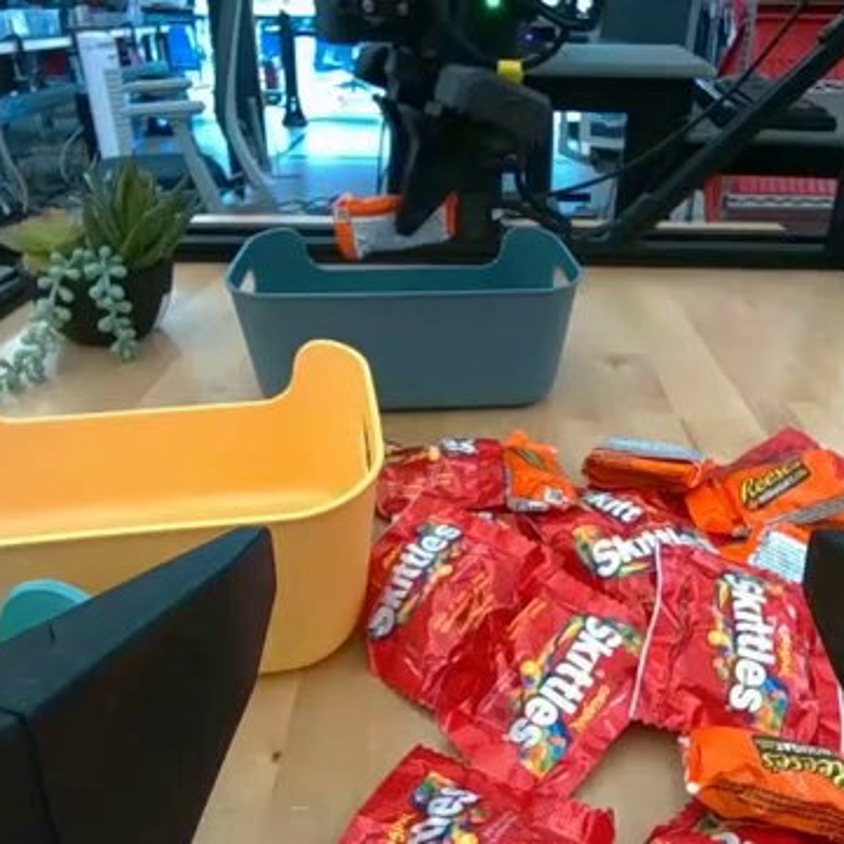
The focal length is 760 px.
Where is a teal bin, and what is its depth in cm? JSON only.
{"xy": [455, 329], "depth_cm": 42.4}
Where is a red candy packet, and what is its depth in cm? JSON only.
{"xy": [533, 713], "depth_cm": 25.3}
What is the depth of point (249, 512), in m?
0.361
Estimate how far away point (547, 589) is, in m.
0.290
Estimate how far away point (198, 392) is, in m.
0.479
